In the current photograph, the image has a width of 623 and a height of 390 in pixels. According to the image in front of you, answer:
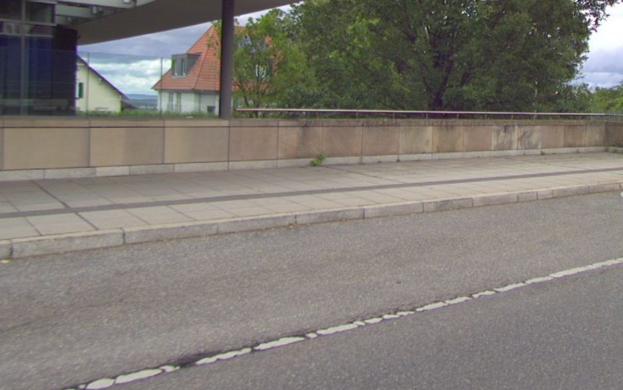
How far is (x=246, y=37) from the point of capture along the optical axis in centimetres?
3664

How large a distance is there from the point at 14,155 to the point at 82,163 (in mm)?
961

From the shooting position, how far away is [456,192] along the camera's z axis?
31.9 ft

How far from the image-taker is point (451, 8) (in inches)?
670

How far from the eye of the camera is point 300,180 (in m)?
10.6

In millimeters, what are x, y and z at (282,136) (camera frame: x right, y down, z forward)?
(-531, -1078, 12594)

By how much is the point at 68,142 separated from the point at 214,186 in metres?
2.58

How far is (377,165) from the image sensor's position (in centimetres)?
1293

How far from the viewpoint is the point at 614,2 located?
19643mm

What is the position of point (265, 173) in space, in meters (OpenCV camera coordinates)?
(-0.76, -0.36, 11.31)

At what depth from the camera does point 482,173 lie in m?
11.9

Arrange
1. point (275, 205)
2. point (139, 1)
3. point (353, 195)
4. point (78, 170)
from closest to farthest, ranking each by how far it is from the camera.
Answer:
point (275, 205) < point (353, 195) < point (78, 170) < point (139, 1)

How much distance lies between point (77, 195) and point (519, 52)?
16058mm

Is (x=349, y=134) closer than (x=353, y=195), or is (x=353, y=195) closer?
(x=353, y=195)

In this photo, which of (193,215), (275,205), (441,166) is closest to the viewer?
(193,215)

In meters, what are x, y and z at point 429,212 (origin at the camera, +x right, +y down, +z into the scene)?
(1.61, 0.23, 8.84)

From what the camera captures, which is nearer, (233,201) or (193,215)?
(193,215)

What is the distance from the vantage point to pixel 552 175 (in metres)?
11.8

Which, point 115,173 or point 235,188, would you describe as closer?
point 235,188

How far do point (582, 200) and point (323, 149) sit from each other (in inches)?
203

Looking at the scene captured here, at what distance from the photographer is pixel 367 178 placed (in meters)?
11.0

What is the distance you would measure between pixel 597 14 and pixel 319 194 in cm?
1497

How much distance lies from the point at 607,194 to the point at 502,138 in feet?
17.6
